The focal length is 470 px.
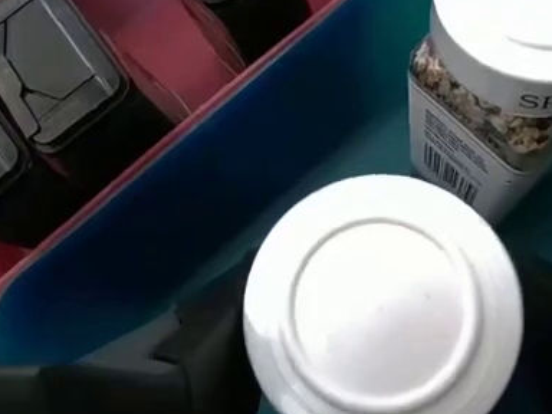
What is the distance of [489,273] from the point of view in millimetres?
72

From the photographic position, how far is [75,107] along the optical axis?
0.454ft

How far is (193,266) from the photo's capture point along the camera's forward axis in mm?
200

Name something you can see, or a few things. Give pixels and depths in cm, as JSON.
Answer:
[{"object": "adjoining pink tray", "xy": [191, 65], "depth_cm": 23.2}, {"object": "white-topped jar", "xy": [381, 309], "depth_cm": 7.3}]

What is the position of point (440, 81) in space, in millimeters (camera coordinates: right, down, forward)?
(40, -30, 106)

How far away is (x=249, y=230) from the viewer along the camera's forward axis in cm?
20.2

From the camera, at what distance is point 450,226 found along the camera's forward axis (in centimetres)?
7.5

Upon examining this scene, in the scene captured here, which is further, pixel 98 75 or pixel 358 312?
pixel 98 75

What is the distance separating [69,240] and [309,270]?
9.8 centimetres

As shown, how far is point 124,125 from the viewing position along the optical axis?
0.475 feet

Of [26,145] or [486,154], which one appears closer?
[486,154]

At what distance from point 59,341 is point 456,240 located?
0.14 m

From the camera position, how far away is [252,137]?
162 millimetres

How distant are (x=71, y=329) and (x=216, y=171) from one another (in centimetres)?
7.2

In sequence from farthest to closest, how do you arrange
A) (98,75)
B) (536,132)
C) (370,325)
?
1. (98,75)
2. (536,132)
3. (370,325)

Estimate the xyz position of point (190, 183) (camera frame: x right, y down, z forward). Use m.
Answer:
(-0.028, -0.008, 0.161)

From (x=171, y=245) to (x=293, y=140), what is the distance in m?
0.06

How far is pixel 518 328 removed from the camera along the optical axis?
6.9 centimetres
